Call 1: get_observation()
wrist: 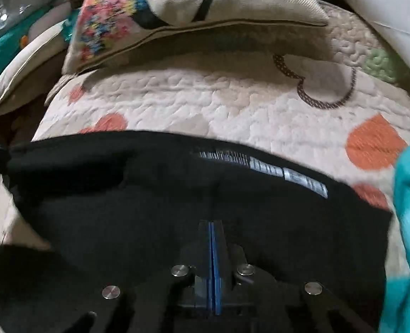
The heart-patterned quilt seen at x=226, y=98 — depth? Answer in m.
~0.258 m
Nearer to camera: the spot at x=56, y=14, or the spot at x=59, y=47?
the spot at x=59, y=47
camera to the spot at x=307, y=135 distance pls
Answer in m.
~0.219 m
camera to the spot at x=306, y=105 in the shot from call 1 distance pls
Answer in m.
~0.236 m
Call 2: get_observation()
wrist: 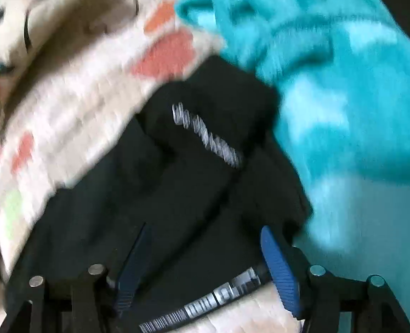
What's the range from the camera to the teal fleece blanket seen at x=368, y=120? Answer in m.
~0.115 m
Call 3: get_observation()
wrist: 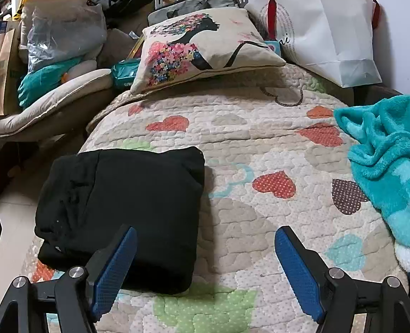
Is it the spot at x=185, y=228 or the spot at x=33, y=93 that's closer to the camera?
the spot at x=185, y=228
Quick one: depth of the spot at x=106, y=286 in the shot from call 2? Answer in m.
~0.067 m
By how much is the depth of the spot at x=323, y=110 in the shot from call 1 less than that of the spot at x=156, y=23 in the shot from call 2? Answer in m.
0.053 m
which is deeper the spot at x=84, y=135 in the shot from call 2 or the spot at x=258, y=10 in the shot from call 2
the spot at x=84, y=135 in the shot from call 2
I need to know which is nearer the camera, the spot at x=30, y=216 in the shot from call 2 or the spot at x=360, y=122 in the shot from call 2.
the spot at x=360, y=122 in the shot from call 2
